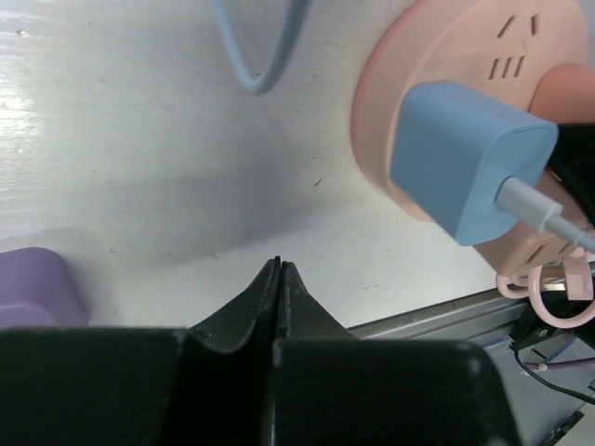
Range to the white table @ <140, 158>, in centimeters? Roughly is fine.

13 centimeters

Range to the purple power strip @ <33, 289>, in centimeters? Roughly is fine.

12 centimeters

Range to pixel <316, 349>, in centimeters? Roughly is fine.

3 centimeters

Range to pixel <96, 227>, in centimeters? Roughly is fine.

14 centimeters

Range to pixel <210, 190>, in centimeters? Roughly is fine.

15 centimeters

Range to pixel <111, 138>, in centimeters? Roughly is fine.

13 centimeters

